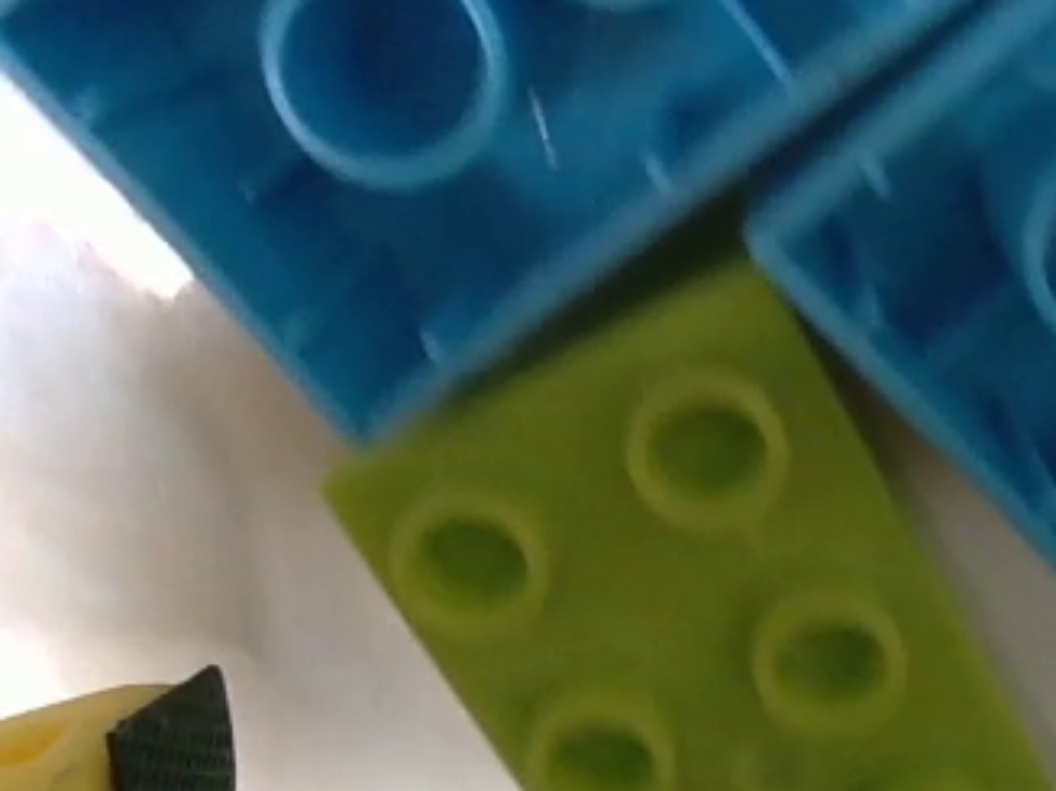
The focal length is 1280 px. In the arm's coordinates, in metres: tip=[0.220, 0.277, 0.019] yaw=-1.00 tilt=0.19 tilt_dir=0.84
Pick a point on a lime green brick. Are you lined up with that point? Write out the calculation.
Lime green brick: pixel (650, 553)
Spot straight below the gripper: (706, 748)
Offset right in the picture ≈ -0.003 m
Offset up in the picture ≈ 0.021 m
Picture right, in the arm's axes = (cos(yaw), sin(yaw)) = (cos(-1.00), sin(-1.00)) = (0.540, -0.841)
Picture up, in the arm's axes = (-sin(yaw), cos(yaw)) = (0.841, 0.540)
Move = offset right * picture right + offset up * picture up = -0.003 * (0.540, -0.841) + 0.021 * (0.841, 0.540) = (0.016, 0.014) m
Target = tip + move = (0.220, 0.277) + (0.016, 0.014) = (0.236, 0.291) m
Distance to move = sqrt(0.016^2 + 0.014^2) = 0.021 m
Lined up (within 0.02 m)? 0.021 >= 0.02, so no
